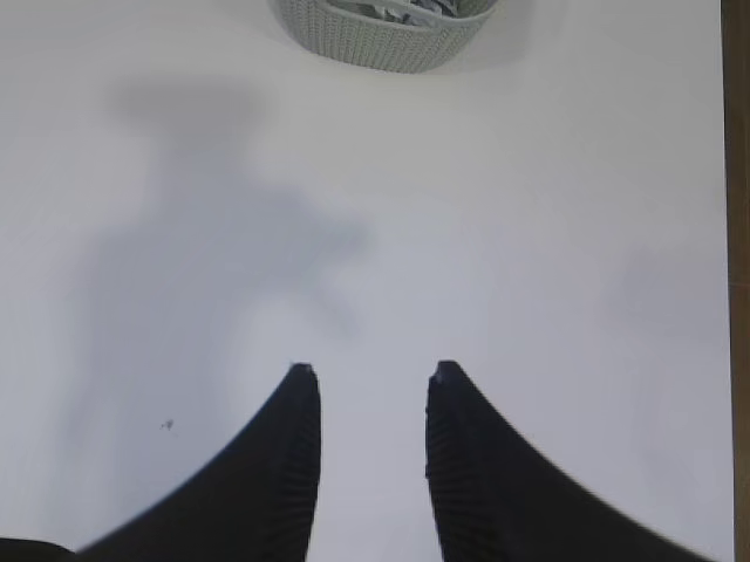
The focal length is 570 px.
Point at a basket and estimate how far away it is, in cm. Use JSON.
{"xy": [375, 28], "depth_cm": 35.7}
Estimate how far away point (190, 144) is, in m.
0.396
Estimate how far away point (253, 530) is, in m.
0.065
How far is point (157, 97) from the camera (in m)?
0.399
